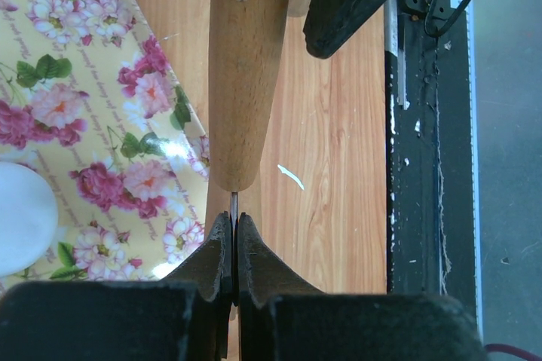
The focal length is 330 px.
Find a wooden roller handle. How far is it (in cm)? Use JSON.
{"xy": [247, 19], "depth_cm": 8.7}
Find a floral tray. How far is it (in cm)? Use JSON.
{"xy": [50, 93], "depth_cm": 23.0}
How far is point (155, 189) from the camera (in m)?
0.251
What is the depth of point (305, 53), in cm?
31.1
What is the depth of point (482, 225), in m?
0.376
